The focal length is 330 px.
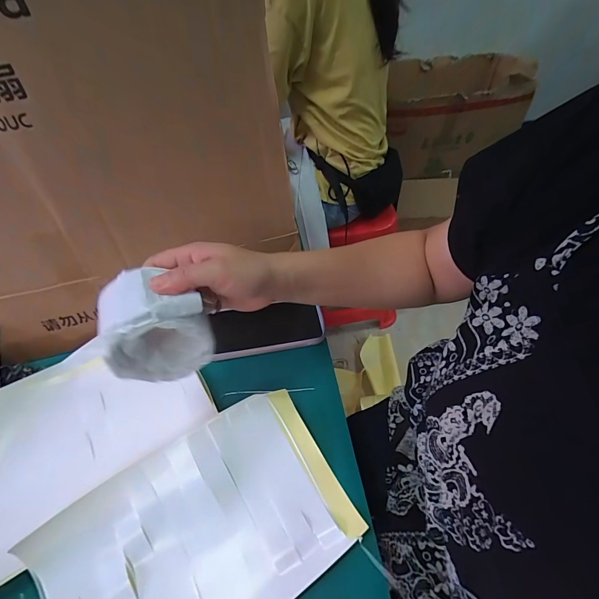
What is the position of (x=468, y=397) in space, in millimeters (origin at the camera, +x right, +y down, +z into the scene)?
(120, 69, 232)

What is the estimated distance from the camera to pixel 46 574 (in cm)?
29.1

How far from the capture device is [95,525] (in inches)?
12.15

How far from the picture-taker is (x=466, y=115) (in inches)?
45.10

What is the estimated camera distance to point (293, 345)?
0.452 m

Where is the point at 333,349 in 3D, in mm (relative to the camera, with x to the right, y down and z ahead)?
(129, 192, 1261)

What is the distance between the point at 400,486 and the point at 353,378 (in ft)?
2.641

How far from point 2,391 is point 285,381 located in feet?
1.140

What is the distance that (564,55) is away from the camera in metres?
1.269

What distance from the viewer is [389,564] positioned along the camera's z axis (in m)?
0.383

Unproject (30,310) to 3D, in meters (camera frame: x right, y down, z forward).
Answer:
(-0.350, 0.014, 0.425)

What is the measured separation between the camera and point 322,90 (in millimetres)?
763

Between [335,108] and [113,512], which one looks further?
[335,108]

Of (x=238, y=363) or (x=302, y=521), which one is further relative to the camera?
(x=238, y=363)

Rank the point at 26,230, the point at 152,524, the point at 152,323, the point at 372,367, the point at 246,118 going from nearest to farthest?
the point at 152,323 → the point at 152,524 → the point at 26,230 → the point at 246,118 → the point at 372,367

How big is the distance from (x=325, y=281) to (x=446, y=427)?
0.162m

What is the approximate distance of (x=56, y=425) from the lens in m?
0.394

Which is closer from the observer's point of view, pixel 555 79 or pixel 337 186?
pixel 337 186

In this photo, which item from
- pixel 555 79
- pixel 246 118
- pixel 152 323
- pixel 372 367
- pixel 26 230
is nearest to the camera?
pixel 152 323

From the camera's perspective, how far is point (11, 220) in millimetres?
372

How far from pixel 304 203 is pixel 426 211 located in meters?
0.738

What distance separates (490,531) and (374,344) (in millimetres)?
1009

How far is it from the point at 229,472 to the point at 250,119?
1.556 feet
